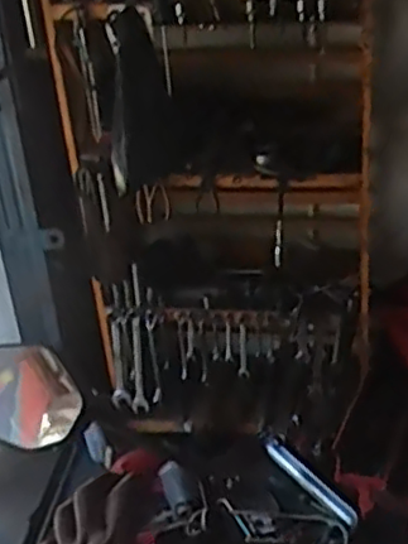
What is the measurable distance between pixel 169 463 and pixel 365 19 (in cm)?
109.1

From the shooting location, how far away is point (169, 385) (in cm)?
182.9

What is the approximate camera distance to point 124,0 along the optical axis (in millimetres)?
1460

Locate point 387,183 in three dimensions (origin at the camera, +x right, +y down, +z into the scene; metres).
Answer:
(0.451, -0.217, 1.864)

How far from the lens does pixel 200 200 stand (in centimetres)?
173.3

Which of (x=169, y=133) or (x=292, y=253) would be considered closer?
(x=169, y=133)

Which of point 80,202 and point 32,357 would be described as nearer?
point 32,357

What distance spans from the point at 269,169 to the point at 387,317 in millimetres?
475

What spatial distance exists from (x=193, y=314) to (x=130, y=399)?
0.267m

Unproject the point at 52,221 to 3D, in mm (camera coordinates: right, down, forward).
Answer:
(-331, -111, 1686)

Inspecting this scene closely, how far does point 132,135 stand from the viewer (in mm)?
1566

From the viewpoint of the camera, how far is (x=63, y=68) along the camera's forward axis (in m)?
1.557

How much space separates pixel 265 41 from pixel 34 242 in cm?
67.8

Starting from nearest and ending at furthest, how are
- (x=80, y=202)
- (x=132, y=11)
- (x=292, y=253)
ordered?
1. (x=132, y=11)
2. (x=80, y=202)
3. (x=292, y=253)

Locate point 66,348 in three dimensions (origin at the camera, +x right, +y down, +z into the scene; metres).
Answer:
(-0.324, 0.181, 1.832)

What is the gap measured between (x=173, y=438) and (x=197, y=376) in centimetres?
17.0

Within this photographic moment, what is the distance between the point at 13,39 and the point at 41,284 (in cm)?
55.6

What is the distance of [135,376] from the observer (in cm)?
184.0

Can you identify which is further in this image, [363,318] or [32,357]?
[363,318]

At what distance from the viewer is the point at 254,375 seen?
1.823m

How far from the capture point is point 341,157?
5.171 feet

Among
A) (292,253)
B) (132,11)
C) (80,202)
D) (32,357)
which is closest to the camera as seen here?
(32,357)

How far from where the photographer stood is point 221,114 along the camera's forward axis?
154.3 centimetres
